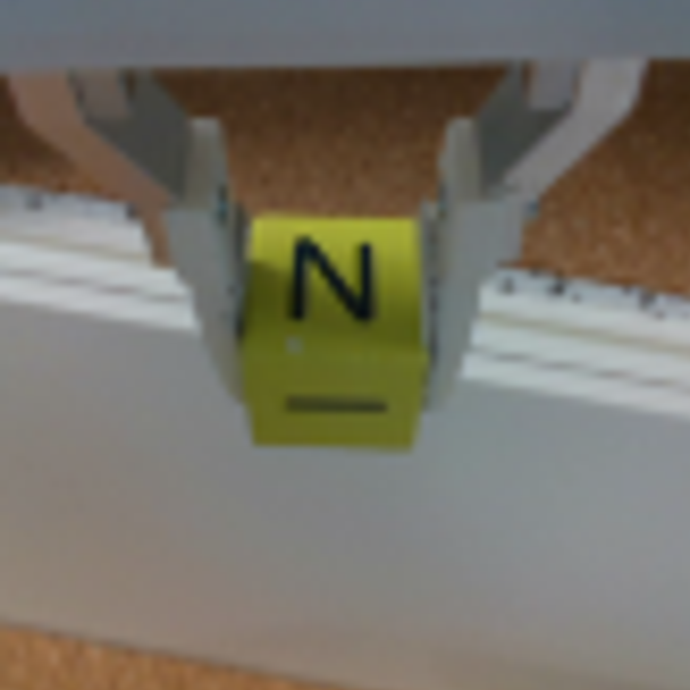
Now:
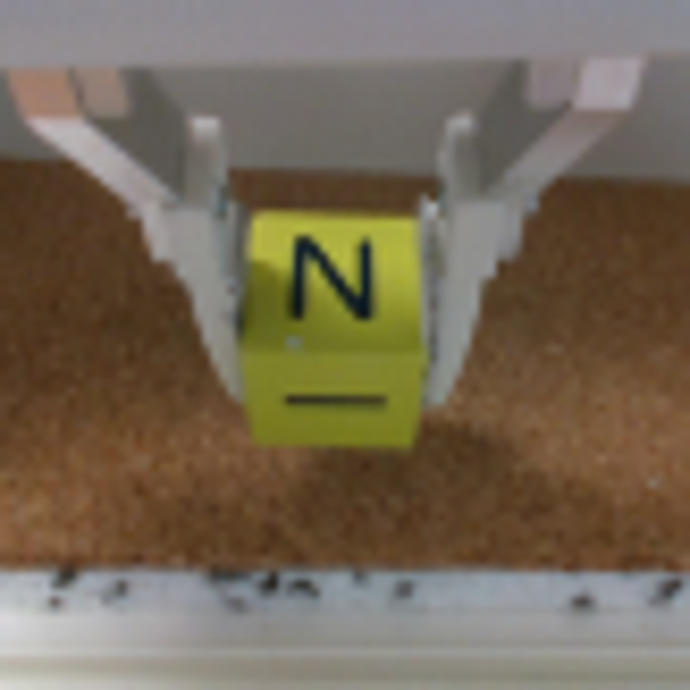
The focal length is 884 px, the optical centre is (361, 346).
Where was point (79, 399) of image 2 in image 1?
[229, 118]
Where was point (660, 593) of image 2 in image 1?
[552, 288]
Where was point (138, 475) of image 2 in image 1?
[260, 173]
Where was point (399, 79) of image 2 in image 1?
out of view
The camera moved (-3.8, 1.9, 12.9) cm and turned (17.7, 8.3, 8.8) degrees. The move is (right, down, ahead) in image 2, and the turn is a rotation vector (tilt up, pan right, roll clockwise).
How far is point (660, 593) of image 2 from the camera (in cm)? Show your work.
In image 1: (552, 288)
Lens distortion: small
Corrected for the turn = (552, 288) rotated by (-17.7, -8.3, -8.8) degrees = (434, 544)
Disparity in x = 434 - 660 = -226 px
Pixels from centre = 434 - 361 = 73 px
Depth = (focal length * move right - pixels from centre * move ahead) / disparity = (884 * (-3.8) - 73 * 12.9) / (-226) = (-3359.2 - 941.7) / (-226) = -4300.9 / (-226) = 19.0 cm
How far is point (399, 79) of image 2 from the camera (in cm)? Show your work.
In image 1: out of view, so can't triangulate
Estimated depth: about 43.8 cm
